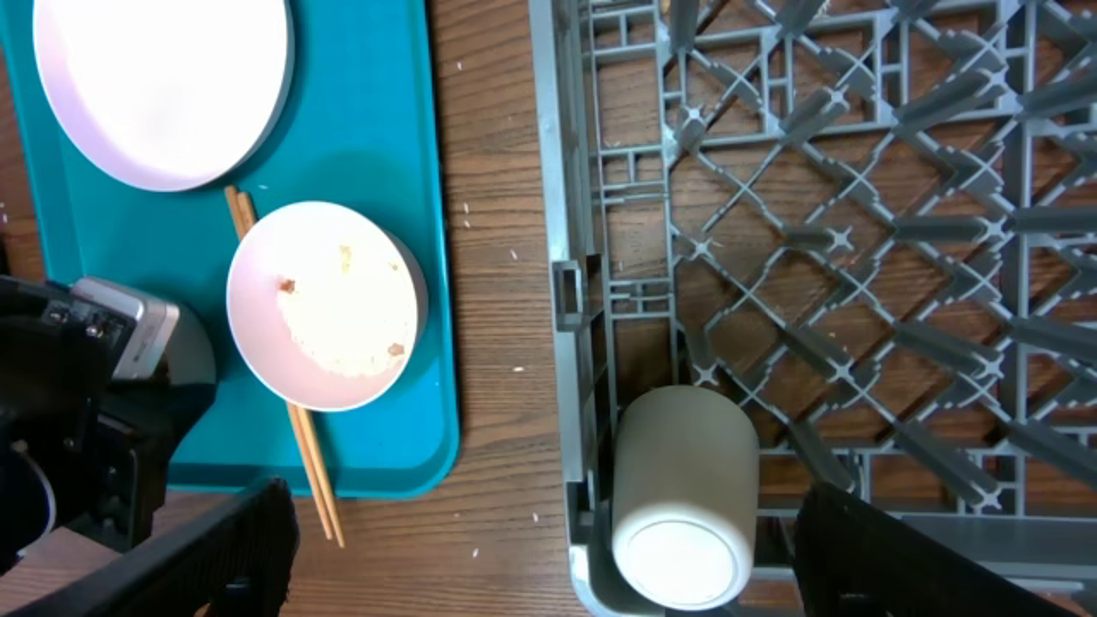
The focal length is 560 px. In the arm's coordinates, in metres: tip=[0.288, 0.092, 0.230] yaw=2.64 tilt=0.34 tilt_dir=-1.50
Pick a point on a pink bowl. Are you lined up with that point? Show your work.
Pink bowl: at (299, 232)
Where the gripper would land: (620, 313)
Offset right in the picture: about -0.189 m
Offset up in the picture: about 0.043 m
Picture right, in the arm's axes = (cos(yaw), sin(yaw)) = (cos(2.64), sin(2.64)) = (-0.877, 0.481)
Picture up, in the arm's axes = (-sin(yaw), cos(yaw)) = (-0.481, -0.877)
Move = offset right * picture right + offset up * picture up = -0.189 * (-0.877, 0.481) + 0.043 * (-0.481, -0.877) = (0.145, -0.129) m
New position = tip + move = (0.288, 0.092) + (0.145, -0.129) = (0.433, -0.037) m
Distance to move = sqrt(0.145^2 + (-0.129)^2) = 0.194 m
Lined up (within 0.02 m)? 0.194 >= 0.02, so no
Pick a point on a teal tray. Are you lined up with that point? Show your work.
Teal tray: at (348, 153)
Where the gripper would land: (620, 313)
Offset right in the picture: about -0.171 m
Offset up in the picture: about 0.092 m
Picture right, in the arm's axes = (cos(yaw), sin(yaw)) = (cos(2.64), sin(2.64)) = (-0.877, 0.481)
Picture up, in the arm's axes = (-sin(yaw), cos(yaw)) = (-0.481, -0.877)
Move = offset right * picture right + offset up * picture up = -0.171 * (-0.877, 0.481) + 0.092 * (-0.481, -0.877) = (0.106, -0.163) m
New position = tip + move = (0.288, 0.092) + (0.106, -0.163) = (0.394, -0.071) m
Distance to move = sqrt(0.106^2 + (-0.163)^2) = 0.194 m
Lined up (within 0.02 m)? 0.194 >= 0.02, so no
